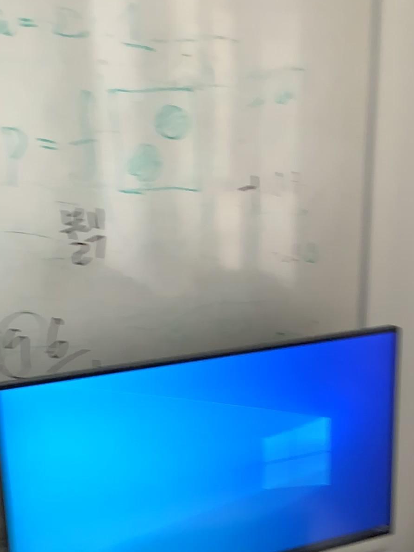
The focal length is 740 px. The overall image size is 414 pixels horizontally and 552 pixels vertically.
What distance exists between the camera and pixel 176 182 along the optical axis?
3.45 feet

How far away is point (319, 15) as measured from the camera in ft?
3.59

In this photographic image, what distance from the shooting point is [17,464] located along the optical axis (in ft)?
2.84

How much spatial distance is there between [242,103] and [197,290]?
277mm

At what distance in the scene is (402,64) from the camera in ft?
3.89

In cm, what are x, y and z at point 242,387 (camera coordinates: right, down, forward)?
(5, 15, 97)

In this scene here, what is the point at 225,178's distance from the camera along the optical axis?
1.08m

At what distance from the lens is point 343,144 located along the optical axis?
115 cm

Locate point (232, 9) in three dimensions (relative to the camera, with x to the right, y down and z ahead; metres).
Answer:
(0.03, -0.36, 1.04)

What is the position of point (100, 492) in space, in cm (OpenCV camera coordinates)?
(-14, 27, 92)

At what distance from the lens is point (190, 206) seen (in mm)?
1067

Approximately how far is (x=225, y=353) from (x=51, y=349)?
10.2 inches

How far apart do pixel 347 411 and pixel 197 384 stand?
0.79ft

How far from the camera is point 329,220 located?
3.82 feet

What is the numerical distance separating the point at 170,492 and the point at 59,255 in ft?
1.15

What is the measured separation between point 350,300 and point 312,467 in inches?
12.0

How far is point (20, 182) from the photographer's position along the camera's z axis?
0.97 meters

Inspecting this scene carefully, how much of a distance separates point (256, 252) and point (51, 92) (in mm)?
376
